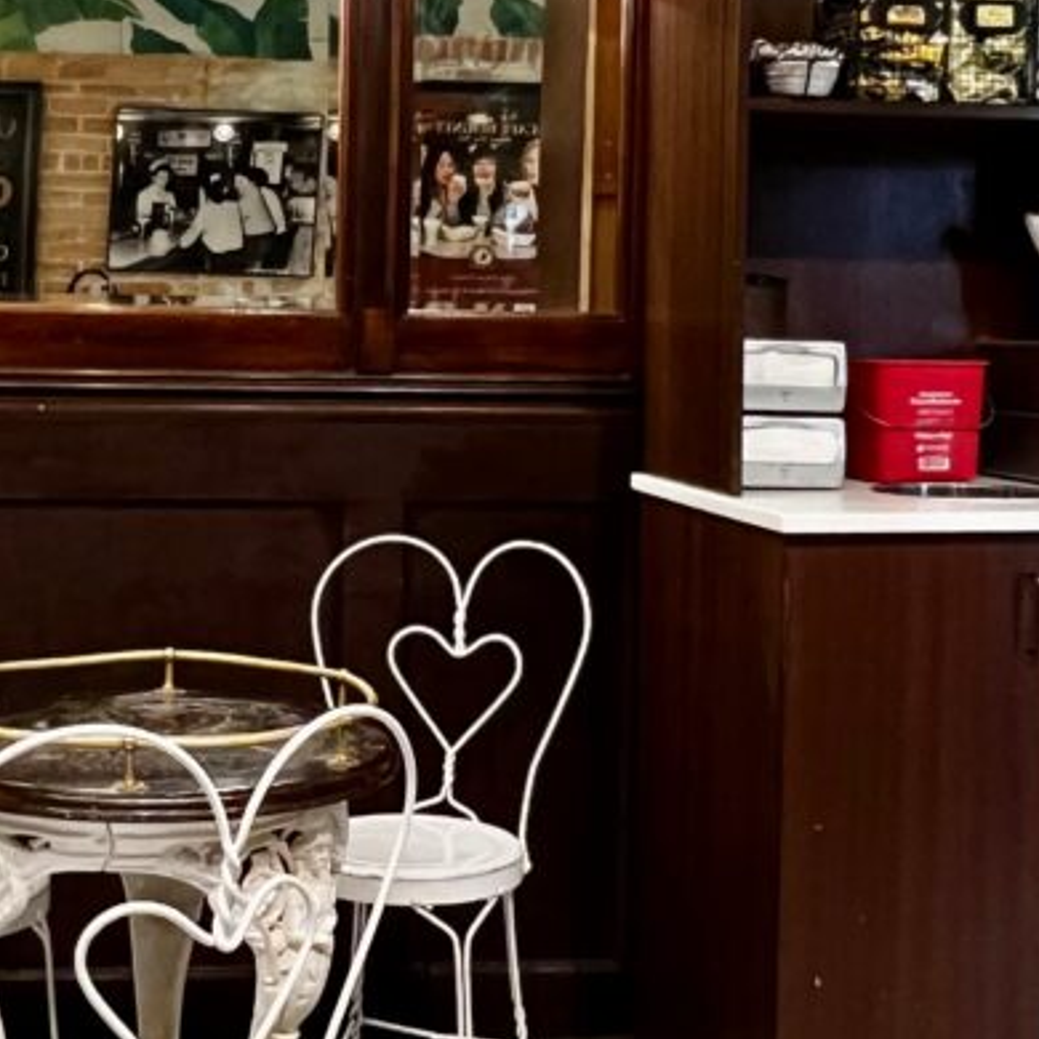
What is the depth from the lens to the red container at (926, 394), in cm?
365.0
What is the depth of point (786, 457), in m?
3.521
